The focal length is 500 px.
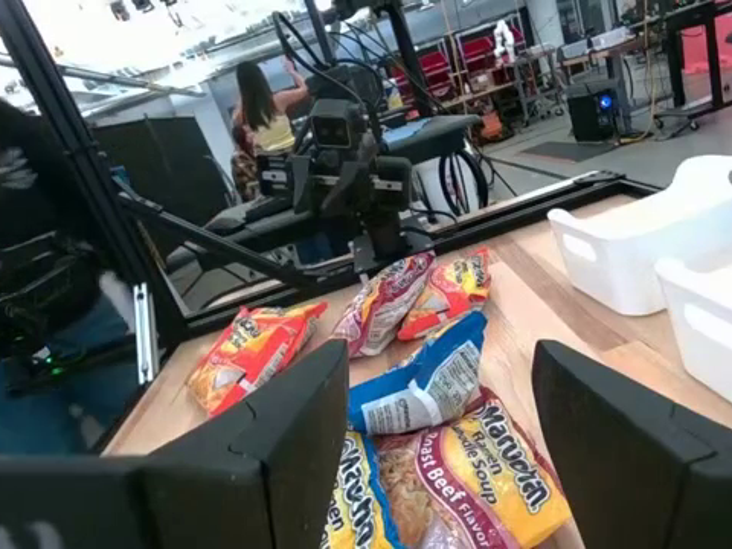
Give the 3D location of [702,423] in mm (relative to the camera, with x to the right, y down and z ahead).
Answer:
(47, 21, 64)

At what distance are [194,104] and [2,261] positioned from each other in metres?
4.32

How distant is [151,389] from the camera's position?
73.3 centimetres

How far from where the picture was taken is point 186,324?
0.90 metres

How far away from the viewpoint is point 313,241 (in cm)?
135.8

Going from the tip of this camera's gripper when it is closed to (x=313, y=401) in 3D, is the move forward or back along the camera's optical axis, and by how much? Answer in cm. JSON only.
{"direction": "back", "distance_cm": 2.9}

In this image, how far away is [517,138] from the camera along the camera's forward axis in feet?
17.70

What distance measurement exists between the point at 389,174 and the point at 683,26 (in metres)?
5.28

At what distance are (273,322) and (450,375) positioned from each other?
34.2 centimetres

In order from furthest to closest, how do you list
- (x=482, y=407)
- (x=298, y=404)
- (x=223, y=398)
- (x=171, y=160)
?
(x=171, y=160) > (x=223, y=398) > (x=482, y=407) > (x=298, y=404)

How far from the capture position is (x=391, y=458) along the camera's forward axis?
30.7 cm

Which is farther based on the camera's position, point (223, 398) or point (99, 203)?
point (99, 203)

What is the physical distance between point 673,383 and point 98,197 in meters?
0.80

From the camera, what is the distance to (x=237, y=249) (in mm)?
792

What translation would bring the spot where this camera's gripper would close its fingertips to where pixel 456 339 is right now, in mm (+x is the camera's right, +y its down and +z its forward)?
(45, 26, 230)

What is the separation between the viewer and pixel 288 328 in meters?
0.61

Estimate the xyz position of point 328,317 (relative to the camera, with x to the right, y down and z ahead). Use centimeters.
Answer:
(-5.3, 6.3, 72.4)

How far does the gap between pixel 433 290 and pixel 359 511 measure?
0.32 m

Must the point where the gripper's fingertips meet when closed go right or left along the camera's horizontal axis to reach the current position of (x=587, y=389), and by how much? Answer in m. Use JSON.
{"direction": "right", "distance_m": 0.019}

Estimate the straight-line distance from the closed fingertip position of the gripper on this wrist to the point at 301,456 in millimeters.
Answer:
44

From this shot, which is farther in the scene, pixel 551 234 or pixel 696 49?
pixel 696 49

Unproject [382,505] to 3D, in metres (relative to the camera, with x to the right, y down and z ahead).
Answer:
(0.009, 0.130, 0.275)

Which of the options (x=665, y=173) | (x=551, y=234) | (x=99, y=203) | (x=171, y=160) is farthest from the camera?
(x=171, y=160)

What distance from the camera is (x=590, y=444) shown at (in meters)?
0.08

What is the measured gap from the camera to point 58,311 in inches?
38.38

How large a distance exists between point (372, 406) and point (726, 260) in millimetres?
348
